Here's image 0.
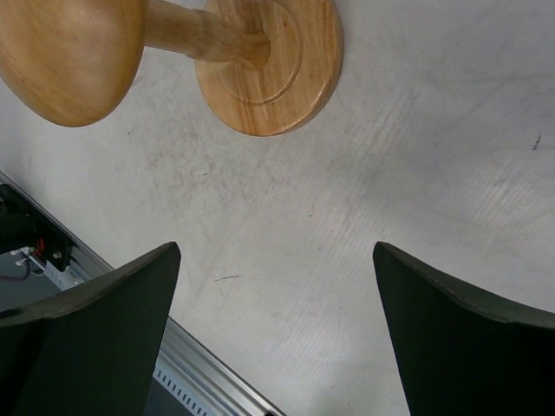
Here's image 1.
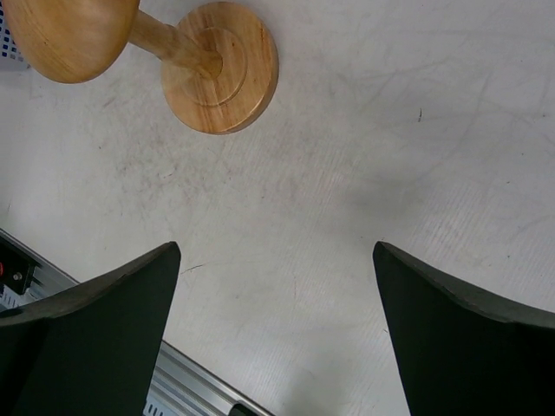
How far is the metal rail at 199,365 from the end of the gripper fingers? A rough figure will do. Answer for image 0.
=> 42 cm
